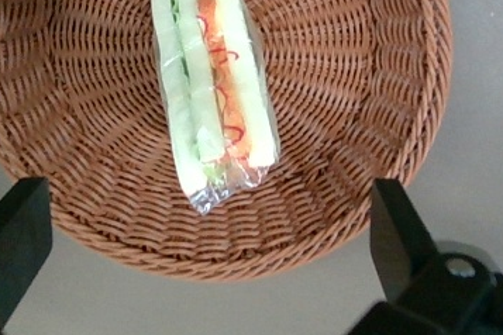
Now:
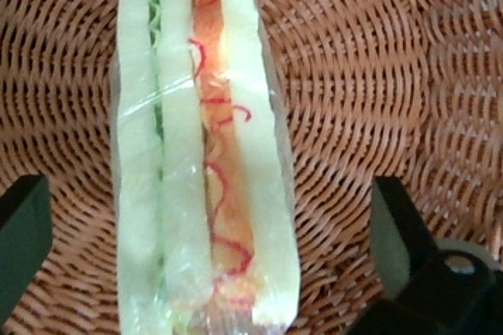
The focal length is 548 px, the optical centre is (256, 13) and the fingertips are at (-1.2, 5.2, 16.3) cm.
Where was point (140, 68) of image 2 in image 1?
[169, 37]
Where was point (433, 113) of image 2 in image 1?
[378, 41]
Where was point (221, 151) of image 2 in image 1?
[222, 78]
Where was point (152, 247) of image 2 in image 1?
[189, 133]
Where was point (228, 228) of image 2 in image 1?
[230, 119]
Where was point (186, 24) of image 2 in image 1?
[194, 6]
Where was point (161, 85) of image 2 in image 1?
[183, 45]
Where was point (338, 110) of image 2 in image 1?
[310, 48]
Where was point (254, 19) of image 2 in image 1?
out of view
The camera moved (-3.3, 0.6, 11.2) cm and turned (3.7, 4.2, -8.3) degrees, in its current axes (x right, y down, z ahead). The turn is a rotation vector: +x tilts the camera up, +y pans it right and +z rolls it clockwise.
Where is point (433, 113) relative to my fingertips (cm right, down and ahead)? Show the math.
Same point in image 1: (378, 41)
Lens distortion: small
Without the rotation = (378, 41) rotated by (-3.7, -4.2, 8.3) degrees = (329, 90)
Parallax in x = 329 − 433 = -104 px
Pixels from centre = 329 − 256 = 73 px
Depth = (focal length × move right − pixels from centre × move ahead) / parallax = (548 × (-3.3) − 73 × 11.2) / (-104) = (-1808.4 − 817.6) / (-104) = -2626 / (-104) = 25.2 cm
Right of the camera = (x − centre x) × depth / focal length = (433 − 256) × 25.2 / 548 = 8.1 cm
Down from the camera = (y − centre y) × depth / focal length = (113 − 13) × 25.2 / 548 = 4.6 cm
Offset = (right, down, depth) − fingertips = (8.1, 4.6, 25.2) − (-1.2, 5.2, 16.3) = (9.3, -0.6, 8.9) cm
Between the fingers? no
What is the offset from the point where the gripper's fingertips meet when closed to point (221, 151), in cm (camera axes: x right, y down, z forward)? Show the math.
Same point in image 1: (222, 78)
Lens distortion: small
Without the rotation = (222, 78) rotated by (-3.7, -4.2, 8.3) degrees = (169, 106)
Parallax in x = 169 − 221 = -52 px
Pixels from centre = 169 − 256 = -87 px
Depth = (focal length × move right − pixels from centre × move ahead) / parallax = (548 × (-3.3) − (-87) × 11.2) / (-52) = (-1808.4 − (-974.4)) / (-52) = -834 / (-52) = 16.0 cm
Right of the camera = (x − centre x) × depth / focal length = (221 − 256) × 16.0 / 548 = -1.0 cm
Down from the camera = (y − centre y) × depth / focal length = (151 − 13) × 16.0 / 548 = 4.0 cm
Offset = (right, down, depth) − fingertips = (-1.0, 4.0, 16.0) − (-1.2, 5.2, 16.3) = (0.2, -1.2, -0.3) cm
Between the fingers? maybe
